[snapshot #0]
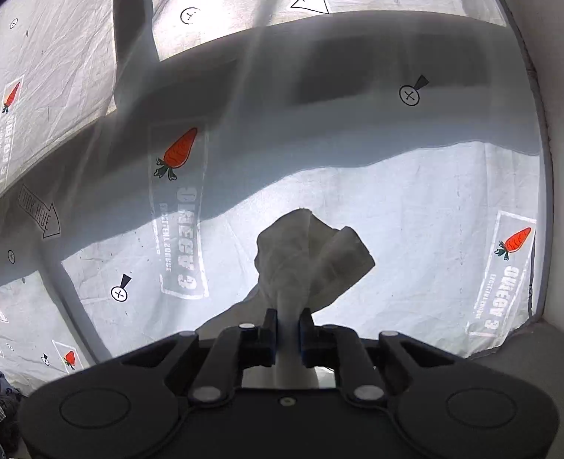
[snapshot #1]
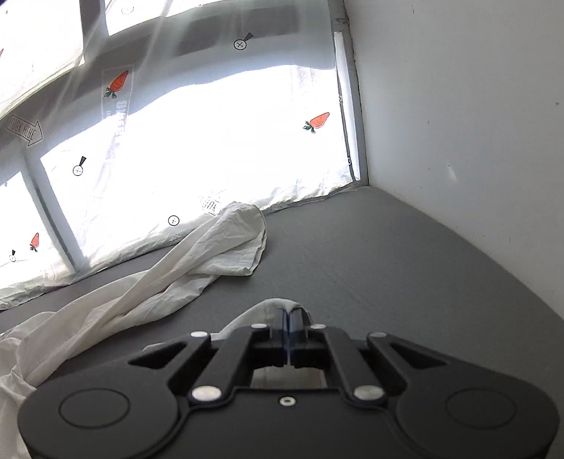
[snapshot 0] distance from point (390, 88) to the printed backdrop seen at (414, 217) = 16.5 cm.
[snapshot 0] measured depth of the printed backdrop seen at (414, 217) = 33.1 cm.
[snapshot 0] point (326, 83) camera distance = 28.3 cm.
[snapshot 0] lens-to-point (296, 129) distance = 29.8 cm.
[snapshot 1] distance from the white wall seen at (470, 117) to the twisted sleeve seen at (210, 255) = 52.9 cm.
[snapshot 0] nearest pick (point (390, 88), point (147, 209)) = Point (390, 88).
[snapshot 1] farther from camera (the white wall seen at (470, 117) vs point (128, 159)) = Point (128, 159).
